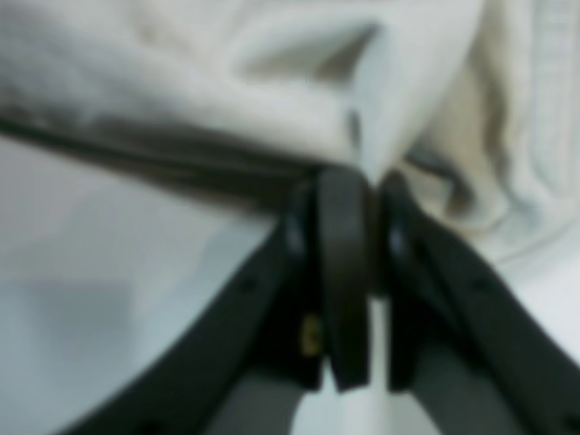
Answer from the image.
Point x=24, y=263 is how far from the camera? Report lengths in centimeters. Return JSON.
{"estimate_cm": 14.0}
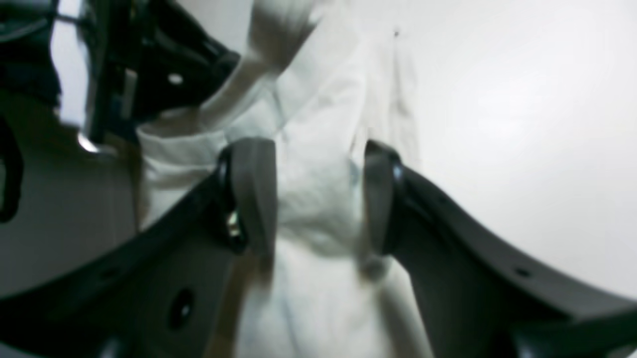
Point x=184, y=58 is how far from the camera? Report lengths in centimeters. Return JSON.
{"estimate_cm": 17.1}
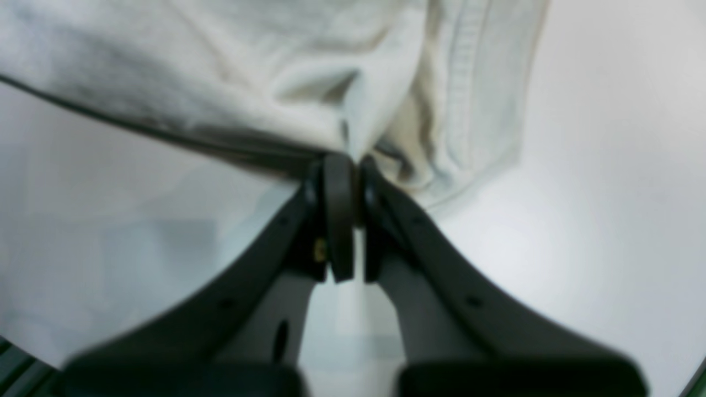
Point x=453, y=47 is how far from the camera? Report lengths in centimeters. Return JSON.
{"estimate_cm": 10.7}
